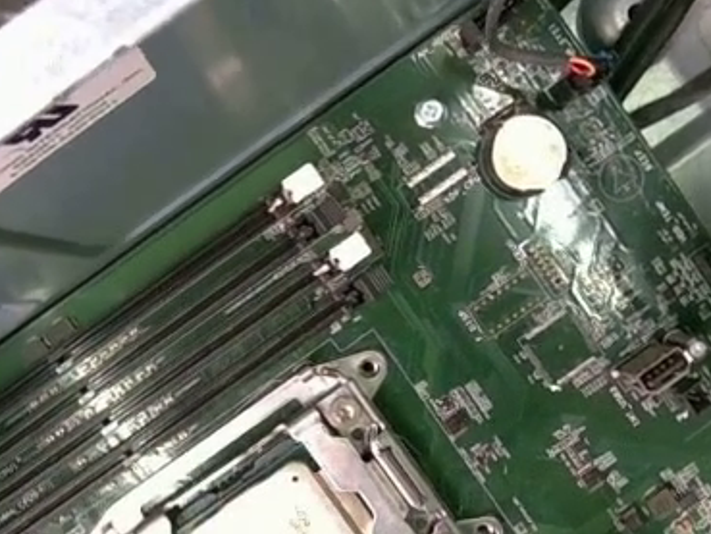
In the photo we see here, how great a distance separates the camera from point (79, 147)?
10.8cm

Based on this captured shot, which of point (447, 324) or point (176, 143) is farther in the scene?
point (447, 324)

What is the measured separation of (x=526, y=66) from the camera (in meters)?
0.213

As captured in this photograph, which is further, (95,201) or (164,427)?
(164,427)

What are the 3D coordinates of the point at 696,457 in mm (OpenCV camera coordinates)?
(94, 53, 217)

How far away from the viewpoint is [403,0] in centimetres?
16.6

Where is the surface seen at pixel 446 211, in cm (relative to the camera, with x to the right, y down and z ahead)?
(2.4, -1.5, 21.0)

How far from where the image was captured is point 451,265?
0.210m

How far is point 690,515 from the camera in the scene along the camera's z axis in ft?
0.709

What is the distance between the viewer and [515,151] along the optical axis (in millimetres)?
207

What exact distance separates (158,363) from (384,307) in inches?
2.47

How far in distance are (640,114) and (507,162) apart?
0.163 ft

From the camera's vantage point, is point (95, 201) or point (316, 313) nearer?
point (95, 201)

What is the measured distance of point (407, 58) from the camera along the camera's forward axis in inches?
8.28

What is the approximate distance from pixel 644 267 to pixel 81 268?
0.493 feet

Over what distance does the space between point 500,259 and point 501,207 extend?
1.4cm

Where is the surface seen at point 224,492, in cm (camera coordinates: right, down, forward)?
(-3.5, 6.1, 20.0)

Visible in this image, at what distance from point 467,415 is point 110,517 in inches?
3.99

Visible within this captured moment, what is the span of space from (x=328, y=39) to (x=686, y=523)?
163 mm

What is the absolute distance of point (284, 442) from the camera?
20.1 cm

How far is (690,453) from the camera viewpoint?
0.710ft
